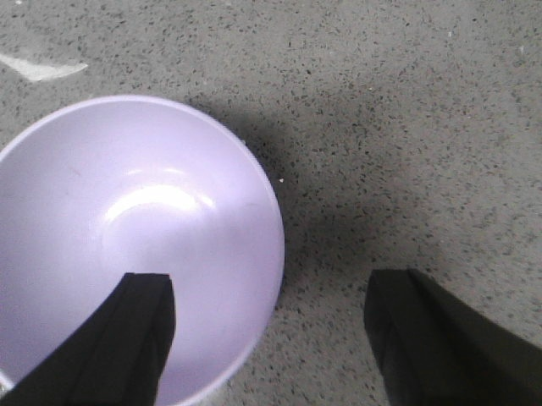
Q1. The surface at (475,86): less than 0.56 meters from camera? Answer in JSON.
A1. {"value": true}

Q2. how much further back is the surface at (202,61) compared to the surface at (52,266)
(in meters) Answer in JSON.
A2. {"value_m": 0.051}

Q3. Compute the depth of the surface at (404,389) in camera coordinates. (in meters) Answer in JSON.
A3. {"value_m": 0.083}

Q4. Which is more close to camera, the surface at (25,211) or the surface at (340,131)? Answer in JSON.
A4. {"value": "surface at (25,211)"}

Q5. How far apart are the surface at (202,61) and the surface at (52,266) in real space, point to point? (in meters) Answer in JSON.
A5. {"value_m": 0.136}

Q6. What is the Euclidean distance between the surface at (340,131) and the surface at (373,19)? (in meters) Answer in JSON.
A6. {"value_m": 0.077}

Q7. What is the depth value of the surface at (373,19)? (in meters) Answer in JSON.
A7. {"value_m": 0.262}

